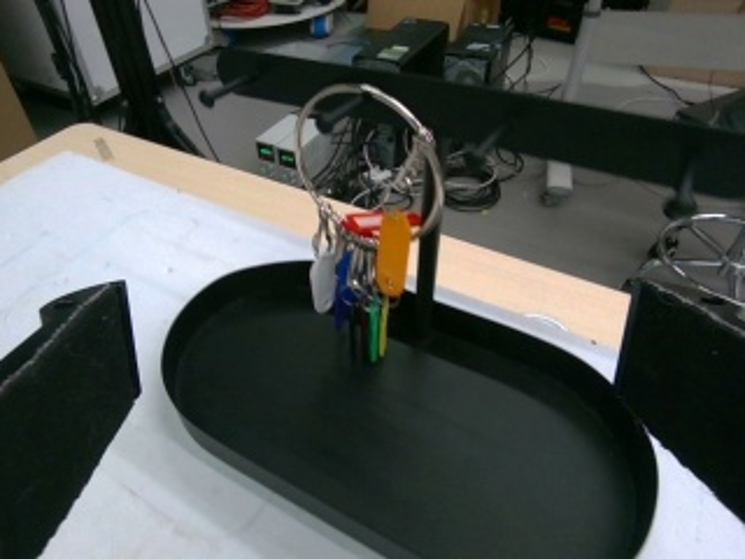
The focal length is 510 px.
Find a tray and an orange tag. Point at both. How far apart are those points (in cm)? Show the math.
Tray: pixel (464, 448), depth ≈ 30.0 cm
Orange tag: pixel (394, 227), depth ≈ 26.3 cm
Difference across the image ≈ 13.6 cm
Depth difference = 30.0 - 26.3 = 3.7 cm
Straight-line distance = sqrt(difference across the image^2 + depth difference^2) = sqrt(13.6^2 + 3.7^2) = 14.1 cm
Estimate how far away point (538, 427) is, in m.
0.306
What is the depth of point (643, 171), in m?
0.187
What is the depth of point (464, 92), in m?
0.211
